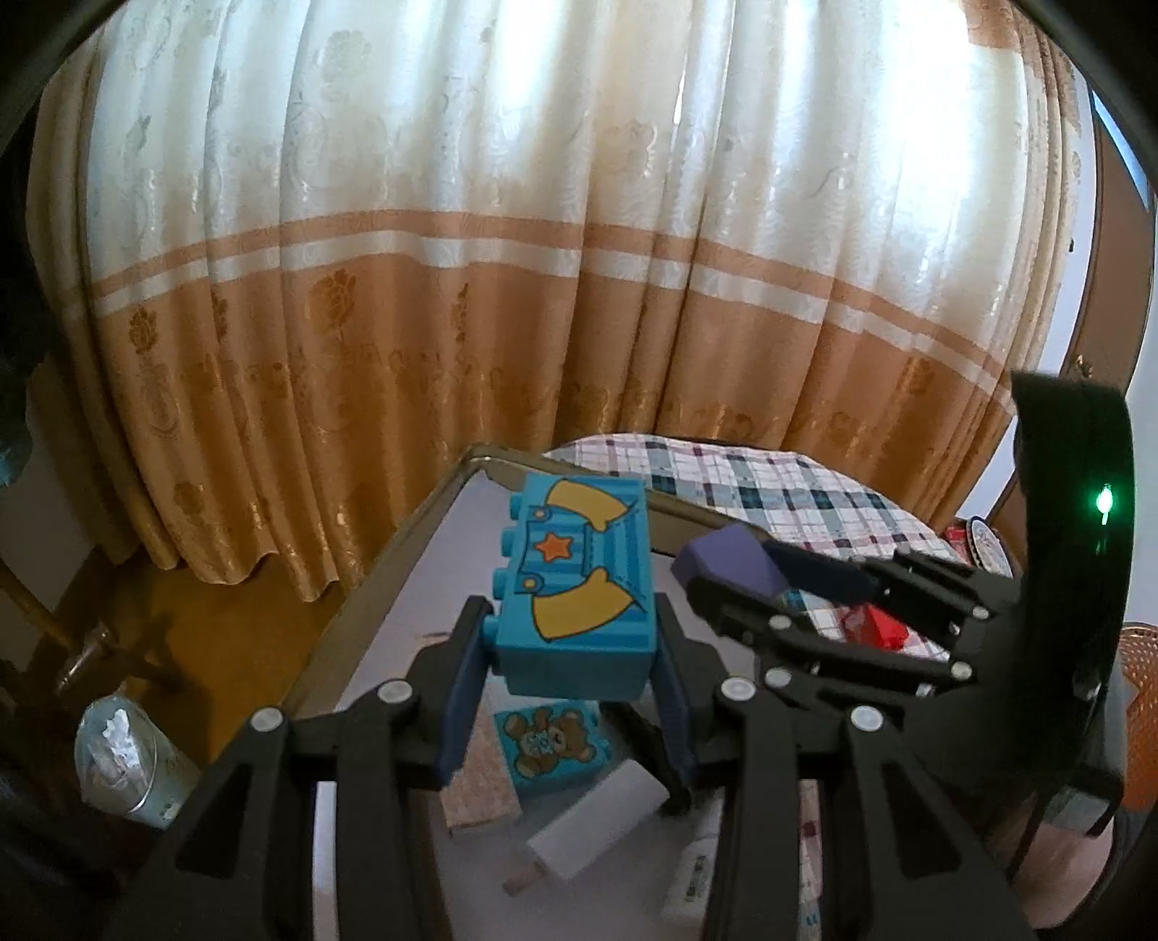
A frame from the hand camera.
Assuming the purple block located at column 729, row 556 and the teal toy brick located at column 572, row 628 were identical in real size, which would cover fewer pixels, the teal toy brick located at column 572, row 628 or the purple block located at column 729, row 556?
the purple block
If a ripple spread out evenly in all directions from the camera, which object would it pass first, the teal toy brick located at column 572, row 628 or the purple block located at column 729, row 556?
the teal toy brick
